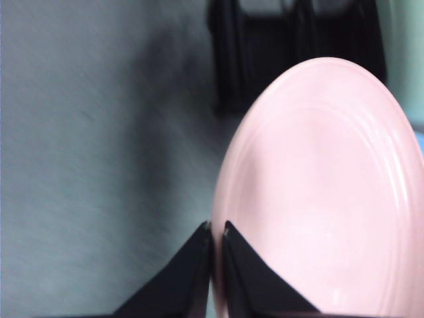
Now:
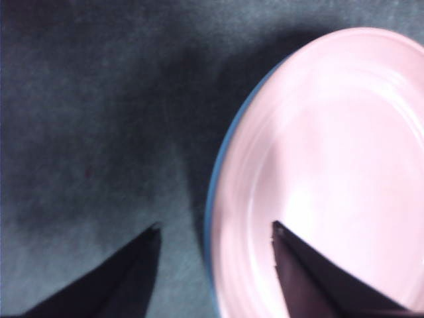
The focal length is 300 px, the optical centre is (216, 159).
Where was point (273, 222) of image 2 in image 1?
on the gripper
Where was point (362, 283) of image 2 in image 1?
on the gripper
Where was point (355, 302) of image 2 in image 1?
on the gripper
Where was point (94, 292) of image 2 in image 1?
on the gripper
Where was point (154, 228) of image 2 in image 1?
on the gripper
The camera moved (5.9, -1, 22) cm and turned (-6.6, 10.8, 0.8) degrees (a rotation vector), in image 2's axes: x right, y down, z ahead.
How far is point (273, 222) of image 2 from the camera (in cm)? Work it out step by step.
Match in image 1: it moves with the camera, so can't triangulate
Depth by eye: about 12.1 cm
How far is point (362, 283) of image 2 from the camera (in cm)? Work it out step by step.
Match in image 1: it moves with the camera, so can't triangulate
Depth by eye: about 7.8 cm
